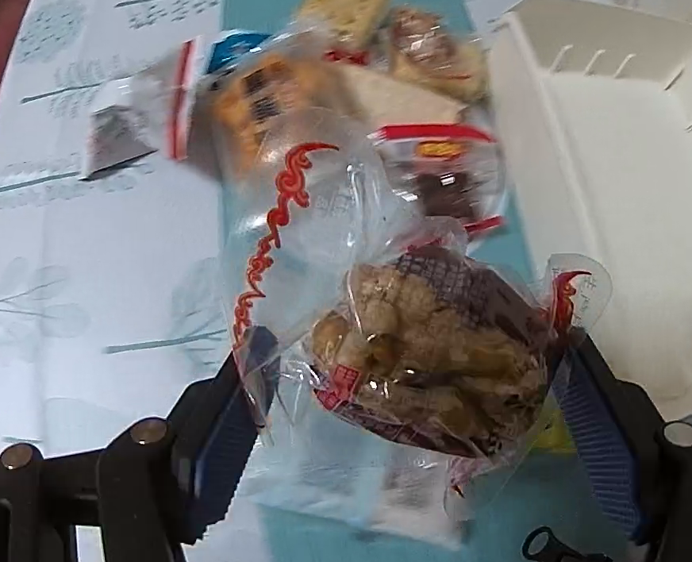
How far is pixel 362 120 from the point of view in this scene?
32.4 centimetres

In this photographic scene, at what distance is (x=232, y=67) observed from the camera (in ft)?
0.994

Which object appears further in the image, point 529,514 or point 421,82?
point 421,82

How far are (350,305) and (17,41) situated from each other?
464mm

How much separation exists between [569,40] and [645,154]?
0.405 ft

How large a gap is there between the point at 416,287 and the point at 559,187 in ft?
0.701

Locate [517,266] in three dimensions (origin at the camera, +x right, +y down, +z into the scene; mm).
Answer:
(117, -9, 322)

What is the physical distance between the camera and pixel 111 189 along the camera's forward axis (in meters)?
0.313

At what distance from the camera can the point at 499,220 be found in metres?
0.312

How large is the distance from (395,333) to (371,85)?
10.74 inches

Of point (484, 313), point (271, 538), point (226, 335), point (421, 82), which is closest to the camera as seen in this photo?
point (484, 313)

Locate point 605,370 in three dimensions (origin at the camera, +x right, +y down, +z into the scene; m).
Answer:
(0.051, 0.019, 0.087)

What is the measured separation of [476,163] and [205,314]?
205mm

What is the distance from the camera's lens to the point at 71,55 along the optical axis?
344 mm

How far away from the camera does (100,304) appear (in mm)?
289

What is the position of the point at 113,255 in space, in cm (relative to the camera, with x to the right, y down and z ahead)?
(-15.6, -1.2, 29.9)

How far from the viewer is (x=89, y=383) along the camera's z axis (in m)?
0.273

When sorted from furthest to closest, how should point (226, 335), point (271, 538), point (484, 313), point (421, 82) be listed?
point (421, 82), point (226, 335), point (271, 538), point (484, 313)

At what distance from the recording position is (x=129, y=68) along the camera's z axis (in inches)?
13.57

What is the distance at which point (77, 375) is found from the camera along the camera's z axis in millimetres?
273

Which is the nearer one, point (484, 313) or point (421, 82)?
point (484, 313)

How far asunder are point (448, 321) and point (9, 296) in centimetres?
32.0
